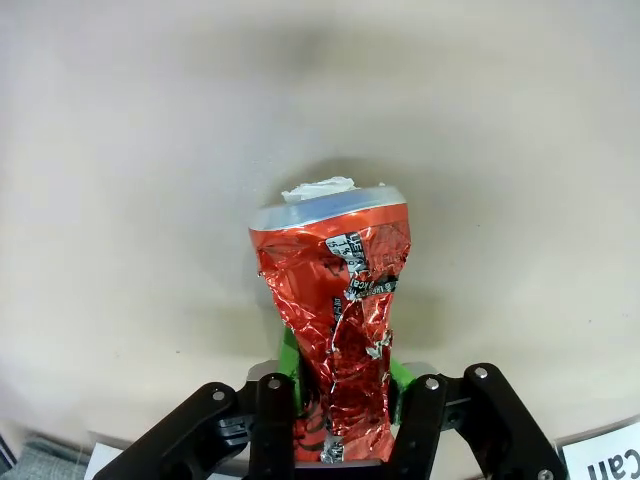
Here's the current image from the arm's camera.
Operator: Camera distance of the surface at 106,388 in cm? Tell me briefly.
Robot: 17.7 centimetres from the camera.
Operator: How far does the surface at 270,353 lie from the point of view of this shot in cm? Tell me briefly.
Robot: Roughly 16.7 centimetres.
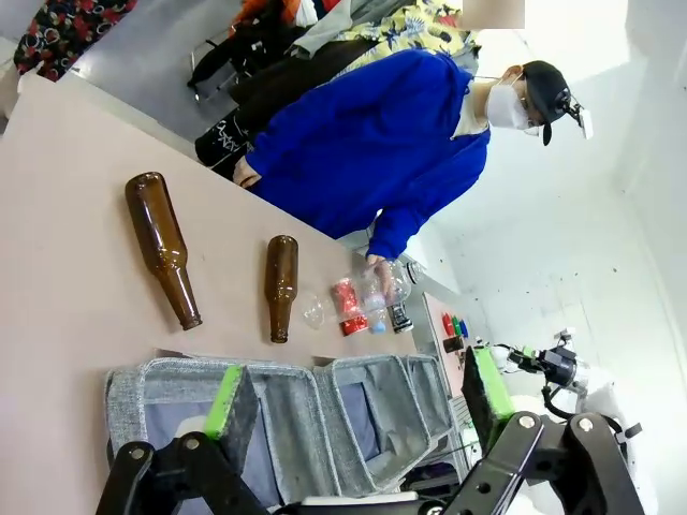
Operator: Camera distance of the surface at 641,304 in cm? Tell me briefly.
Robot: 265.8 centimetres from the camera.
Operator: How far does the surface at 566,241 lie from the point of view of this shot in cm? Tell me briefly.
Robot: Roughly 320.8 centimetres.
